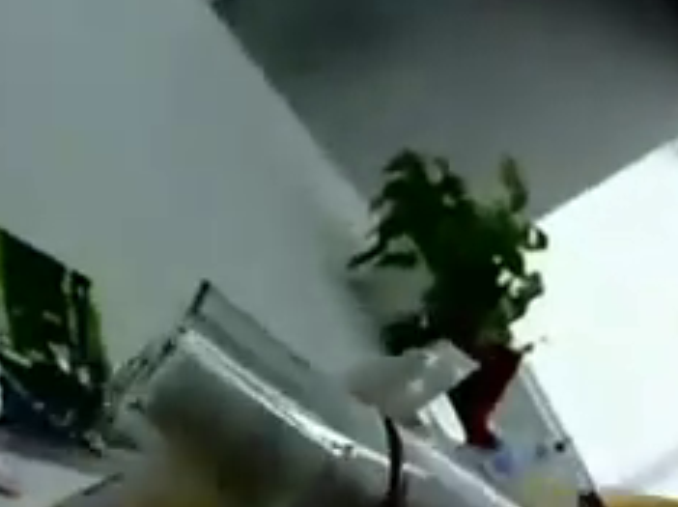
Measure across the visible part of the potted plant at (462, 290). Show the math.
Real size ≈ 32.2 cm
Opposite edges: (353, 254), (526, 312)
Size in pixels = sqrt((526 - 353)^2 + (312 - 254)^2) = 182 px
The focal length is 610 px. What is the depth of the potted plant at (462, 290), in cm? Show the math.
Distance from the camera = focal length * real size / size in pixels = 610 * 32.2 / 182 = 107.9 cm
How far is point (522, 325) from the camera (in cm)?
247.6
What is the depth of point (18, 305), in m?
0.251
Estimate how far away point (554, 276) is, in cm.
251.9
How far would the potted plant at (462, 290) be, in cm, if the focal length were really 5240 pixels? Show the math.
Distance from the camera = focal length * real size / size in pixels = 5240 * 32.2 / 182 = 927.1 cm
